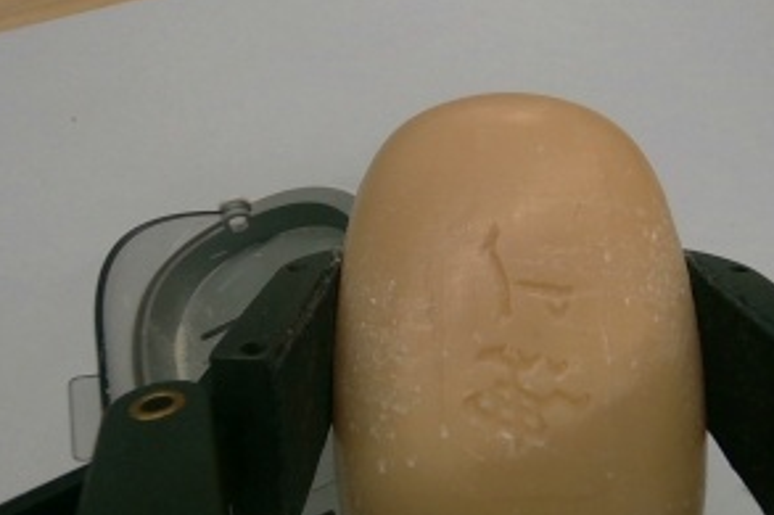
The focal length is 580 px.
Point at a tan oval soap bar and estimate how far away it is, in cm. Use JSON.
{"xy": [521, 429], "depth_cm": 7.0}
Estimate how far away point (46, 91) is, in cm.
27.1
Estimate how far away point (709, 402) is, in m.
0.086
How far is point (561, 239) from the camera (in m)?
0.078
